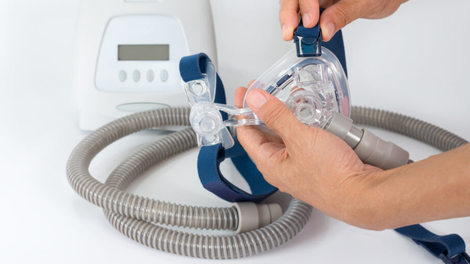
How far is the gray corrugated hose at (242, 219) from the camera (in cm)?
92.9
